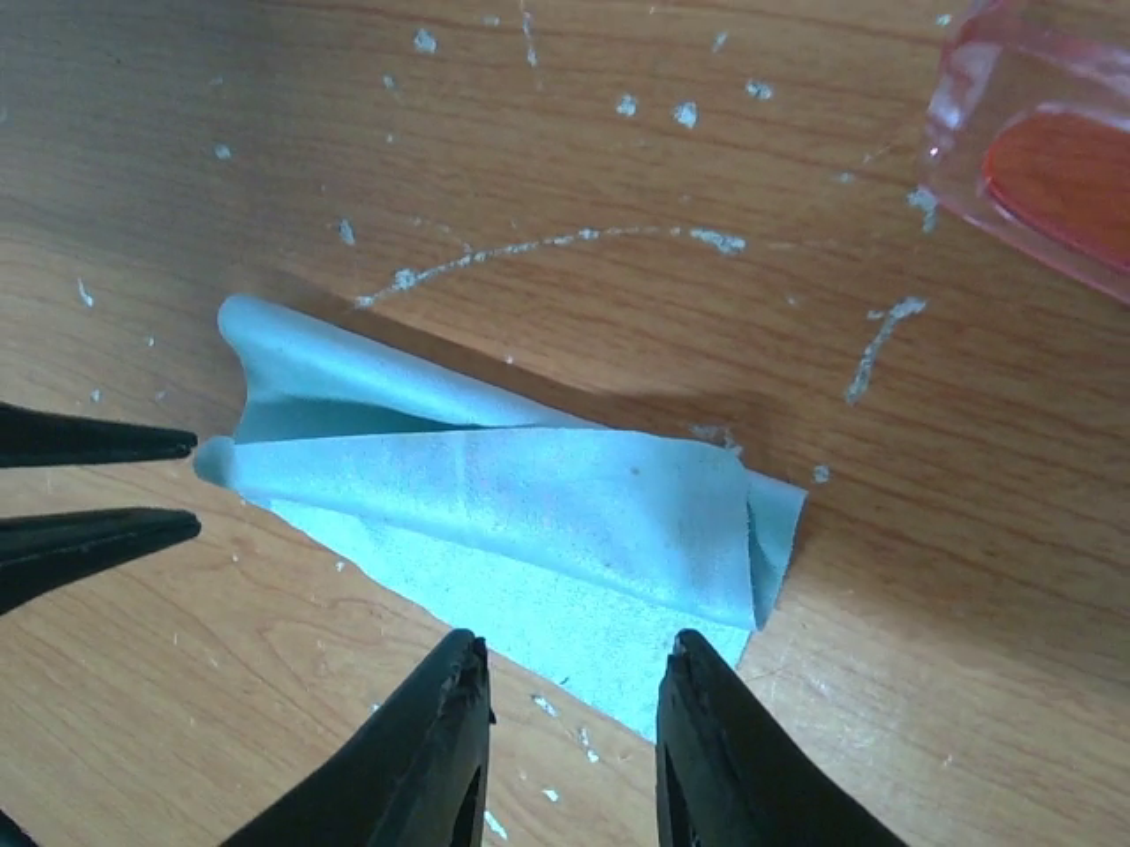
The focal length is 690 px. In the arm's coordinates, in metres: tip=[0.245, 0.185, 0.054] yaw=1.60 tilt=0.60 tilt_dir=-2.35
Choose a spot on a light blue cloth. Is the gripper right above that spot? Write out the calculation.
Light blue cloth: pixel (555, 533)
Where the gripper would land: (661, 582)
Gap right in the picture ~ -0.021 m
Gap up in the picture ~ 0.008 m
Picture right, in the arm's axes = (cos(yaw), sin(yaw)) = (cos(1.60), sin(1.60)) = (-0.029, 1.000)
Picture up, in the arm's axes = (-sin(yaw), cos(yaw)) = (-1.000, -0.029)
Move = gap right * picture right + gap up * picture up = -0.021 * (-0.029, 1.000) + 0.008 * (-1.000, -0.029) = (-0.007, -0.021) m
Goal = tip + move = (0.245, 0.185) + (-0.007, -0.021) = (0.238, 0.164) m
Length of the move = sqrt((-0.007)**2 + (-0.021)**2) = 0.022 m
Lined up (within 0.02 m)? 0.022 >= 0.02, so no
